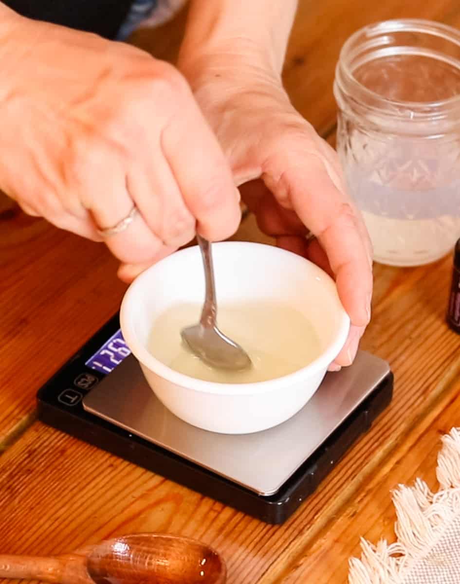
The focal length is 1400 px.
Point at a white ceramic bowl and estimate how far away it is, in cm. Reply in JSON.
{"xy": [234, 285], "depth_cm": 64.4}
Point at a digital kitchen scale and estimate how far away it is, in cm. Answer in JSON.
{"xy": [204, 455], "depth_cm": 59.2}
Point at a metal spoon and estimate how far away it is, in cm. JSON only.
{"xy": [210, 330], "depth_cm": 61.9}
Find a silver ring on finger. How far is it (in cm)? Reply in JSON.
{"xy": [119, 225], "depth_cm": 55.6}
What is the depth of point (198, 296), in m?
0.644
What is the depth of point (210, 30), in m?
0.686
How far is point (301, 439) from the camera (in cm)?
59.7
